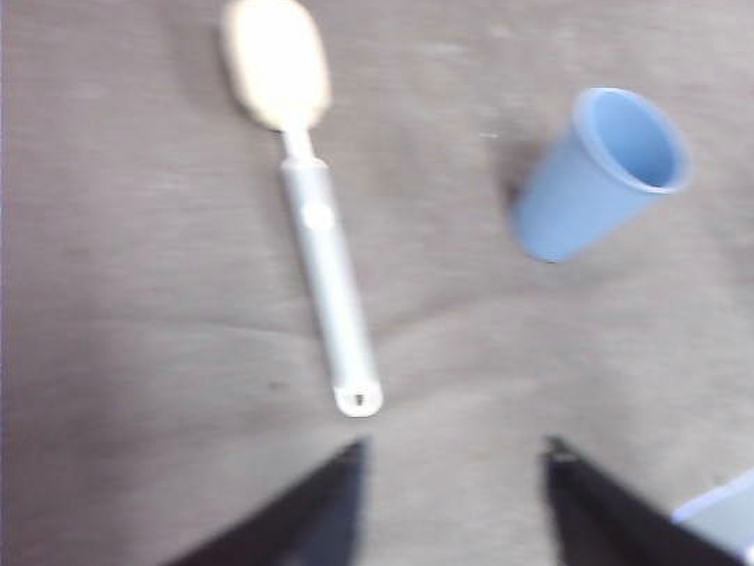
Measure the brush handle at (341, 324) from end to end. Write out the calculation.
Physical size: about 16.2 cm
Edge pixels: (302, 158), (363, 415)
Size in the image = sqrt((363 - 302)^2 + (415 - 158)^2) = 264 px
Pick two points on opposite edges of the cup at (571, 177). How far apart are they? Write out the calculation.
Physical size: about 11.9 cm
Edge pixels: (513, 214), (665, 119)
Size in the image = sqrt((665 - 513)^2 + (214 - 119)^2) = 179 px
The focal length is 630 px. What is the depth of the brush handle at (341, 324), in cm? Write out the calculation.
Depth = focal length * physical size / size in the image = 630 * 16.2 / 264 = 38.7 cm
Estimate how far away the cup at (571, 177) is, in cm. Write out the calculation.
Depth = focal length * physical size / size in the image = 630 * 11.9 / 179 = 41.9 cm
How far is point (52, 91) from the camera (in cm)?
35.3
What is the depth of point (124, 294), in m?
0.322
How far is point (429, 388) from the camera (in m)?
0.376
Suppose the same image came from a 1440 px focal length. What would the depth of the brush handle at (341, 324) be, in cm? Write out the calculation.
Depth = focal length * physical size / size in the image = 1440 * 16.2 / 264 = 88.4 cm
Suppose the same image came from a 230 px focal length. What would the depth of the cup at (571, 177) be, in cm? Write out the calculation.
Depth = focal length * physical size / size in the image = 230 * 11.9 / 179 = 15.3 cm
